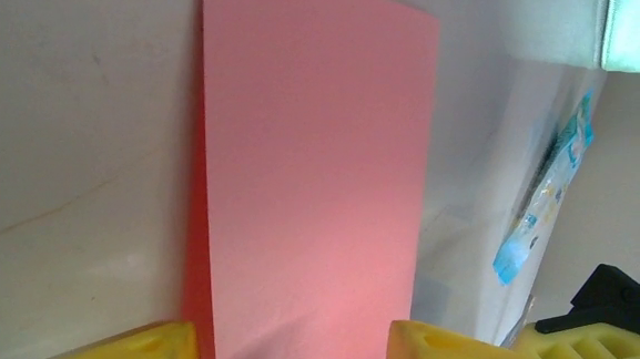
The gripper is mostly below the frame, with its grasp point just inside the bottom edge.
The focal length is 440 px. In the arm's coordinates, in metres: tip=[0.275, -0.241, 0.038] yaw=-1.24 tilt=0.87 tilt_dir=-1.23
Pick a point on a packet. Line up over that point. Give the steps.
Packet: pixel (546, 204)
Where the gripper would land: (243, 312)
Error right in the image ≈ 0.336 m
Error up in the image ≈ -0.108 m (measured parallel to the ground, though from here the point appears above the landing spot)
Image right, in the arm's axes = (cos(yaw), sin(yaw)) = (cos(-1.24), sin(-1.24)) = (0.325, -0.946)
Image up, in the arm's axes = (-sin(yaw), cos(yaw)) = (0.946, 0.325)
Move = error right * image right + error up * image up = 0.336 * (0.325, -0.946) + (-0.108) * (0.946, 0.325) = (0.007, -0.353) m
Target = tip + move = (0.275, -0.241) + (0.007, -0.353) = (0.282, -0.594) m
Length of the move = sqrt(0.007^2 + (-0.353)^2) = 0.353 m
Lined up to begin with (within 0.02 m)? 0.353 >= 0.02, so no
